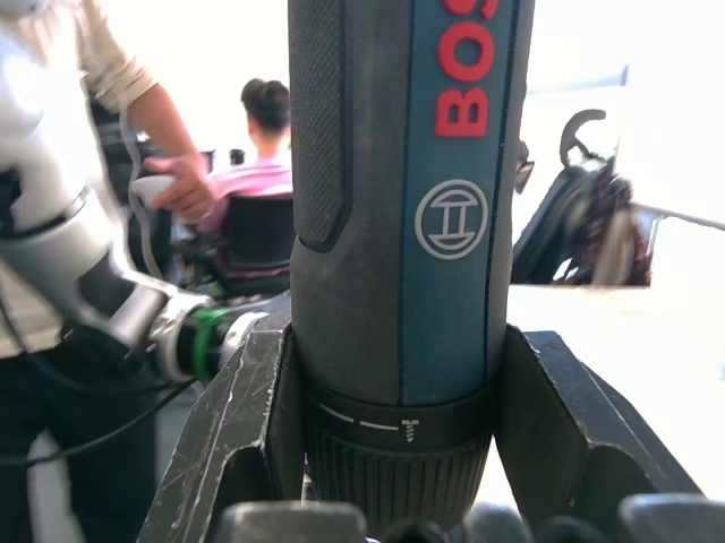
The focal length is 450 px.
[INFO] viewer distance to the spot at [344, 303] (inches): 2.7
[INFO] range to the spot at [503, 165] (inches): 2.6
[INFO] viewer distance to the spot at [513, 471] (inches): 3.1
